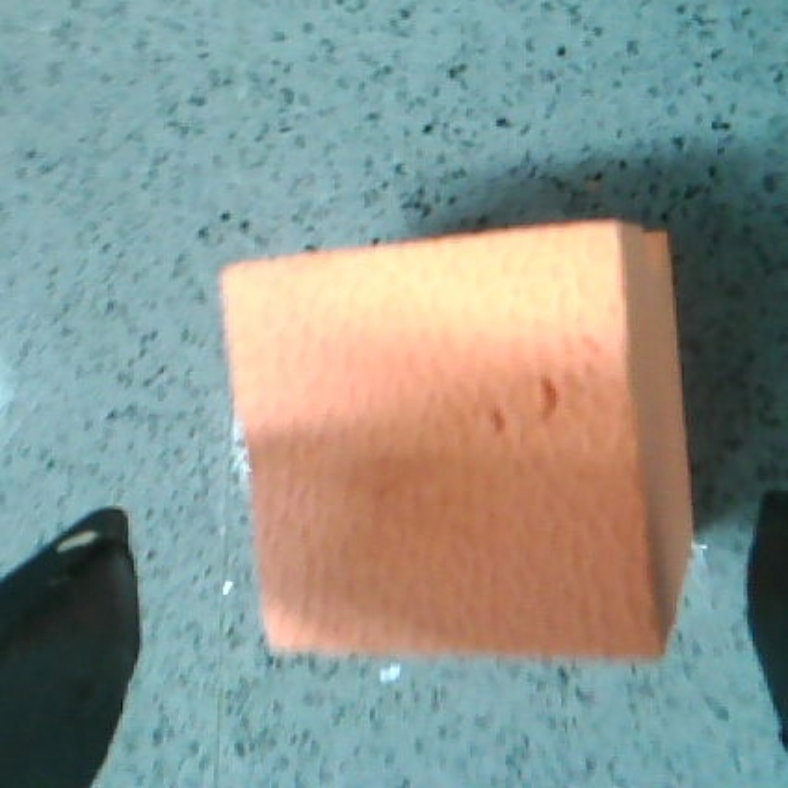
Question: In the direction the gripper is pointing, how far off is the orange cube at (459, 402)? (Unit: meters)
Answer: 0.016 meters

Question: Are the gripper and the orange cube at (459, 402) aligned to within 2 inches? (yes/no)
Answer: Yes

